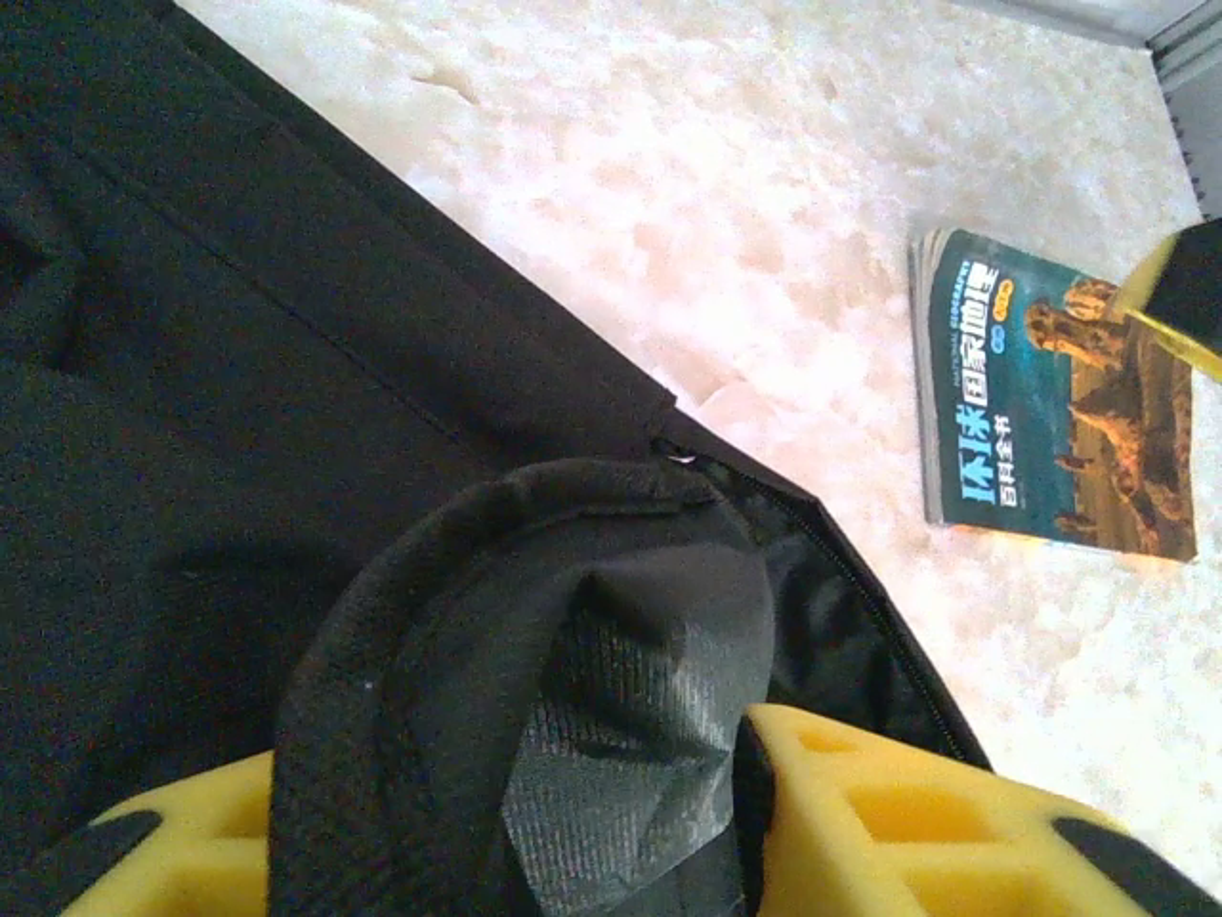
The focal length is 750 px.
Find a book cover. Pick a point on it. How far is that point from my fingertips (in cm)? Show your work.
Where the fingertips would meet: at (604, 739), depth ≈ 9.4 cm
Book cover: at (1054, 402), depth ≈ 43.0 cm
Ahead = object depth - fingertip depth = 43.0 - 9.4 = 33.6 cm
Right of the fingertips ≈ 26.3 cm
Down from the fingertips ≈ -7.0 cm
Distance = √(ahead² + right² + down²) = √(33.6² + 26.3² + (-7.0)²) = 43.2 cm
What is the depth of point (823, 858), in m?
0.061
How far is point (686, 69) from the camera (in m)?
0.379
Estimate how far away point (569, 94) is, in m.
0.344
